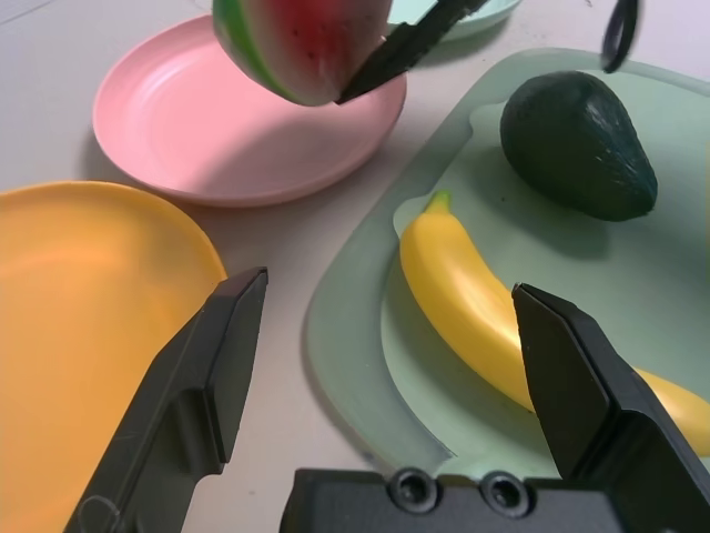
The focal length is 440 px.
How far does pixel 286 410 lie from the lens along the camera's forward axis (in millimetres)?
202

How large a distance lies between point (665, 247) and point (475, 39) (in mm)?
205

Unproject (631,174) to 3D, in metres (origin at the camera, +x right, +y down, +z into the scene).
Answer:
(0.127, -0.043, 0.200)

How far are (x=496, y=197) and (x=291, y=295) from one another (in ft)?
0.426

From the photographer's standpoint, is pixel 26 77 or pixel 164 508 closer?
pixel 164 508

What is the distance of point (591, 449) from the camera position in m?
0.084

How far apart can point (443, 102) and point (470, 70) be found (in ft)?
0.132

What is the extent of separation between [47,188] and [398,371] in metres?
0.225

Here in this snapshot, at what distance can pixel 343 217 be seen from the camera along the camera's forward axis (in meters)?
0.256

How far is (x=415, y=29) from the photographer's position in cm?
20.7

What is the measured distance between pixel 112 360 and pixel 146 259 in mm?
59

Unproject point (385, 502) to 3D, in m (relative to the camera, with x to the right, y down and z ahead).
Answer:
(0.004, 0.031, 0.058)

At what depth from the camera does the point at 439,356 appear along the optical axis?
204 mm

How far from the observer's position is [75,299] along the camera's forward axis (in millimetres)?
242

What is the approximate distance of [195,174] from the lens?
0.283 metres

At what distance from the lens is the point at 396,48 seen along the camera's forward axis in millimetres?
212

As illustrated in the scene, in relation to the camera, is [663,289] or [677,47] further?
[677,47]

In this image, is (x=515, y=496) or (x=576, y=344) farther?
(x=576, y=344)

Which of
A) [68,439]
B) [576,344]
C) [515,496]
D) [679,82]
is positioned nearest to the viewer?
[515,496]

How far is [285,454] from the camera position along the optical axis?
19.1 cm

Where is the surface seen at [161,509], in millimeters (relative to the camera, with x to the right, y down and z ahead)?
(-32, 39, 72)

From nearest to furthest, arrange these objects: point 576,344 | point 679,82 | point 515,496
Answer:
point 515,496 → point 576,344 → point 679,82

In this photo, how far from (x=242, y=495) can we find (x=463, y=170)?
20.8 centimetres
